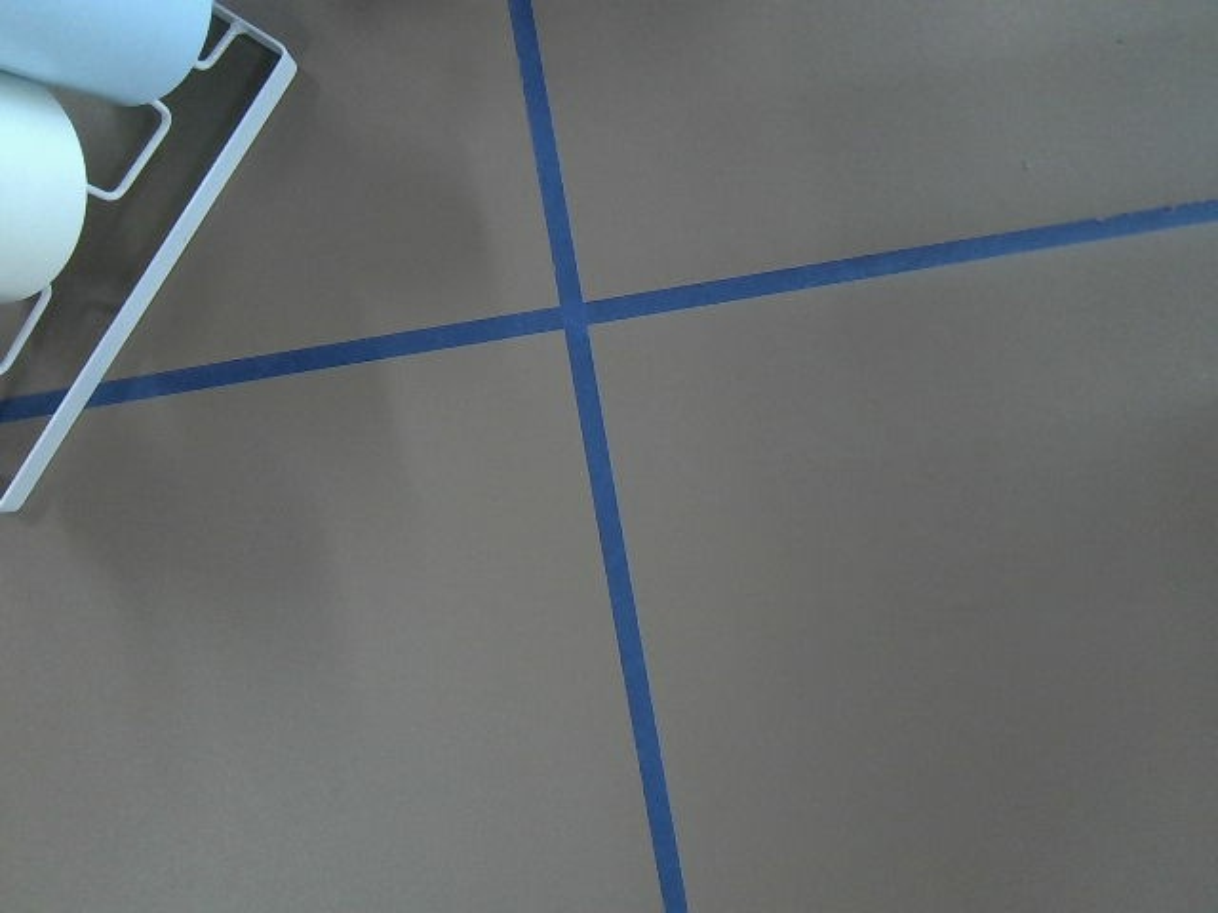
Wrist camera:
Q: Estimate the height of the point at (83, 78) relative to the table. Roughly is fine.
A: It's 98 mm up.
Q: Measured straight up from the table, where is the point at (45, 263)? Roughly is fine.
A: Its height is 91 mm.
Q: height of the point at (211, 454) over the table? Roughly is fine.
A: It's 0 mm up.
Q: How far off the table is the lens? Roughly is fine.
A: The camera is at 379 mm.
